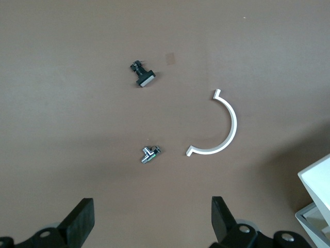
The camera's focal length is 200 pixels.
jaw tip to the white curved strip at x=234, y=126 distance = 41.4 cm
